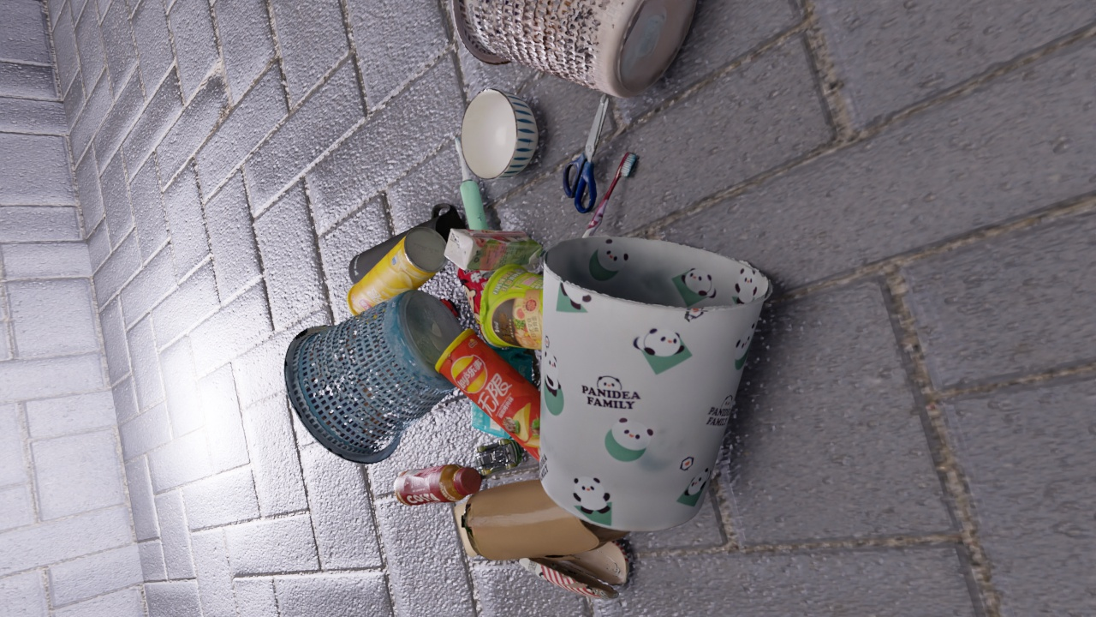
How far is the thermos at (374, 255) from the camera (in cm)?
123.2
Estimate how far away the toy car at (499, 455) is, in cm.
112.5
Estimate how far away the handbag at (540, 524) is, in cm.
95.5
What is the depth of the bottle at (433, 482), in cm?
122.1
